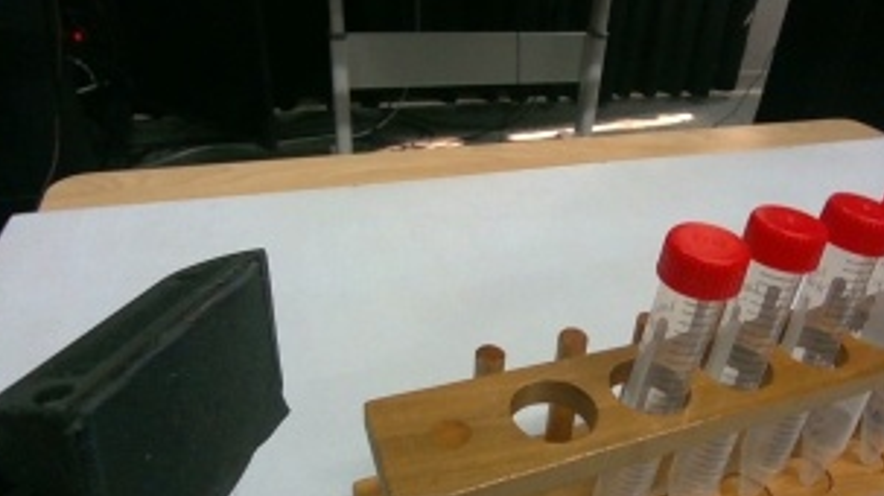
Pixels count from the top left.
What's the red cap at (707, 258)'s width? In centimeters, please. About 1.9 cm.
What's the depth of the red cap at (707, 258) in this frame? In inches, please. About 5.5 in.
